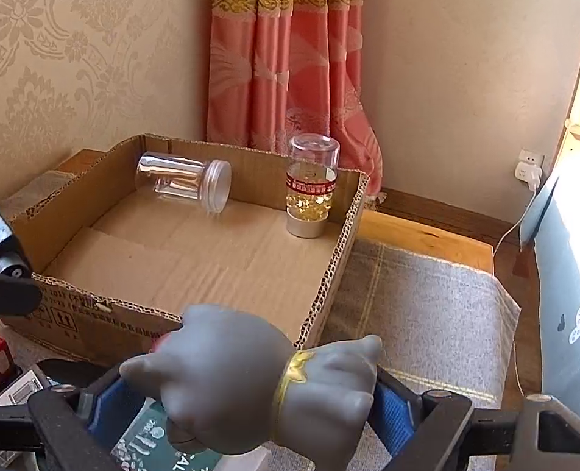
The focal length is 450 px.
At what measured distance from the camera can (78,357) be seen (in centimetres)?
30.4

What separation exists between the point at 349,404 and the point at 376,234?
381 mm

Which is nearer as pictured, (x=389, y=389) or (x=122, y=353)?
(x=389, y=389)

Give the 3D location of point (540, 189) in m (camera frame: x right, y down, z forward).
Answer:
(0.808, -0.158, 1.302)

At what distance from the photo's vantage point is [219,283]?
0.369 meters

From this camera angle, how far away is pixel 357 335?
14.06 inches

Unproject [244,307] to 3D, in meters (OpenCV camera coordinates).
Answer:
(-0.036, 0.056, 0.350)

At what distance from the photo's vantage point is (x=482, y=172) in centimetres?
141.9

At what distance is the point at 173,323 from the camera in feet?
0.807

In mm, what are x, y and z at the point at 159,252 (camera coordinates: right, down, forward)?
(-116, 15, 392)

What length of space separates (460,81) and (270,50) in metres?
0.715

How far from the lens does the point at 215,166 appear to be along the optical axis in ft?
1.425

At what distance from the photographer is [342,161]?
4.154 ft

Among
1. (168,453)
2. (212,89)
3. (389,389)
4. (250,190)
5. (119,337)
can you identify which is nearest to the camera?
(389,389)

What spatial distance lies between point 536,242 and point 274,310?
3.584 ft

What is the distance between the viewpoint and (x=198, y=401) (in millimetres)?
108

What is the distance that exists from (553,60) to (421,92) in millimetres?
449

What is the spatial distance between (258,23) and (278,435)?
0.873m

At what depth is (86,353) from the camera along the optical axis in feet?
0.976

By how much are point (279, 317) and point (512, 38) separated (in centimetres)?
125.8

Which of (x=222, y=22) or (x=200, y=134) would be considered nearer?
(x=222, y=22)

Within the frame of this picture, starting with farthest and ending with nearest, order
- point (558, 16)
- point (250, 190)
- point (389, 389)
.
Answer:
point (558, 16)
point (250, 190)
point (389, 389)

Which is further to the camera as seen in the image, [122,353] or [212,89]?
[212,89]
